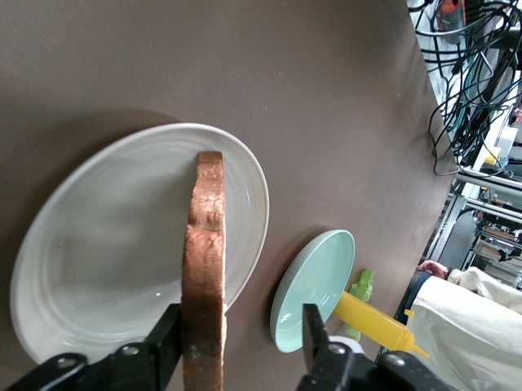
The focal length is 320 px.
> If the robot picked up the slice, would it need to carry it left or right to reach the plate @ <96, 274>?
left
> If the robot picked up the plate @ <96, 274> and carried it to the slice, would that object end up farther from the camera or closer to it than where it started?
closer
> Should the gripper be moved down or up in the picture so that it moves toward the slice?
up
